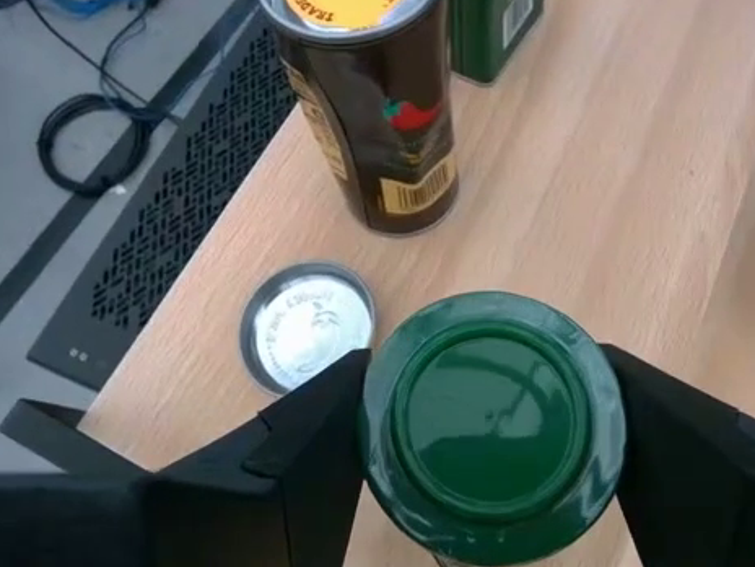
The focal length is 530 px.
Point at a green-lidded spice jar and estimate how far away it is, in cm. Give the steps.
Location: (492, 422)
Edges: (362, 447), (623, 411)
Span in the image = √((623 − 362)² + (447 − 411)²) = 263 px
True span ≈ 4.3 cm
Distance from the camera = focal length × true span / span in the image = 530 × 4.3 / 263 = 8.7 cm
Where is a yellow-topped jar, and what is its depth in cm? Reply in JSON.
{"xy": [365, 100], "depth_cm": 14.1}
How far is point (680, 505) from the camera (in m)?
0.072
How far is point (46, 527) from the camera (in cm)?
3.5
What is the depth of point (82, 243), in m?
1.236
